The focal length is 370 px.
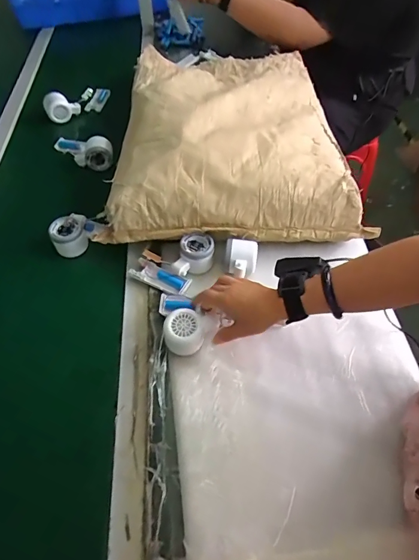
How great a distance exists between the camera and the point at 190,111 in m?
0.707

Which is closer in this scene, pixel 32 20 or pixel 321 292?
pixel 321 292

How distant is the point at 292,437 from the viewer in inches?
19.92

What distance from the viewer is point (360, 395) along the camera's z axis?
1.744ft

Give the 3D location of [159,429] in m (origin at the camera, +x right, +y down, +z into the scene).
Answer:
(-0.068, 0.202, 0.506)

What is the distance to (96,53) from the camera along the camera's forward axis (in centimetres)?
123.1

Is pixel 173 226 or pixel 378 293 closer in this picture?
pixel 378 293

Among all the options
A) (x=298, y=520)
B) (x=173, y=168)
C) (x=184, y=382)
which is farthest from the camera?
(x=173, y=168)

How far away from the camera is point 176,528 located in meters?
0.440

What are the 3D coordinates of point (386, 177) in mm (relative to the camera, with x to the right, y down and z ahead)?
(847, -490, 1785)

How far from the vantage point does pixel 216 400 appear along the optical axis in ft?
1.740

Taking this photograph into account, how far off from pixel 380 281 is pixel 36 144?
2.708 ft

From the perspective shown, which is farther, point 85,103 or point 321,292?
point 85,103

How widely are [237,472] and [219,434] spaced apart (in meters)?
0.050

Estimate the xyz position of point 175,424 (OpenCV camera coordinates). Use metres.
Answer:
(-0.047, 0.198, 0.513)

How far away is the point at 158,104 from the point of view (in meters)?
0.738

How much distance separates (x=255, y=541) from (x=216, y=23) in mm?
1251

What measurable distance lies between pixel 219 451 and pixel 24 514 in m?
0.458

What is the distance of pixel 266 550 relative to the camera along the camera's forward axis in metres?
0.423

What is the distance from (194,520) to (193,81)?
849 mm

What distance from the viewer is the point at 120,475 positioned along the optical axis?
18.67 inches

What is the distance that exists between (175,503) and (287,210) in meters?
0.465

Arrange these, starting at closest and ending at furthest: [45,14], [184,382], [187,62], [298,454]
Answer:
1. [298,454]
2. [184,382]
3. [187,62]
4. [45,14]
